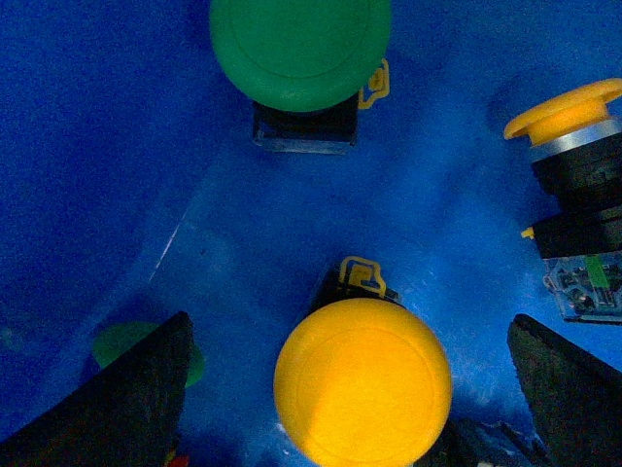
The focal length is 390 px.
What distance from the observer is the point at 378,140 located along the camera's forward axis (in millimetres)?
154

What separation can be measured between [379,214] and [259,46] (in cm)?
8.7

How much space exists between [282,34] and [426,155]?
90 mm

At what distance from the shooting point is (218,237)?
0.15 m

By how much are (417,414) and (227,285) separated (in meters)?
0.09

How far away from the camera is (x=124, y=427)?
0.228 feet

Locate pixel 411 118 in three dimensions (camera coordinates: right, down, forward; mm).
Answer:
(40, -48, 154)

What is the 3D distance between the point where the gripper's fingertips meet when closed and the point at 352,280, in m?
0.05

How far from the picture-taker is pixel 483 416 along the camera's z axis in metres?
0.15

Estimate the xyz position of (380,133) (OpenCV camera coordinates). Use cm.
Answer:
(2.8, -4.2, 15.4)

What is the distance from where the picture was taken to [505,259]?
155 mm

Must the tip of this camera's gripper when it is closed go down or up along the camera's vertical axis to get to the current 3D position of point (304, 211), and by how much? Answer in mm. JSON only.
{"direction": "up", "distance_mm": 32}

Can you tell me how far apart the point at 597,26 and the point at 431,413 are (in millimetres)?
169

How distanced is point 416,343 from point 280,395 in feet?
0.10

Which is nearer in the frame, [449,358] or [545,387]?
[545,387]

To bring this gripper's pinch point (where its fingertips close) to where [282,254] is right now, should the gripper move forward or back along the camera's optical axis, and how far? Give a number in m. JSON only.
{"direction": "forward", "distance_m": 0.052}

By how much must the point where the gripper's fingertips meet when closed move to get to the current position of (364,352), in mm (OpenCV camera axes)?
(3, 3, -18)

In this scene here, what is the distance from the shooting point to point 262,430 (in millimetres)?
153

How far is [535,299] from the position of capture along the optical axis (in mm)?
154

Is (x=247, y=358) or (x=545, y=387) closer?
(x=545, y=387)

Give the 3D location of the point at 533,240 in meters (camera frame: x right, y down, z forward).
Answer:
(0.089, 0.001, 0.155)

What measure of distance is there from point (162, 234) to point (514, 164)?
0.14 m

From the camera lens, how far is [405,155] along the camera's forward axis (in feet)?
0.51

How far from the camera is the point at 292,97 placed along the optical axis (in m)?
0.08

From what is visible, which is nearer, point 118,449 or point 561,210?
point 118,449
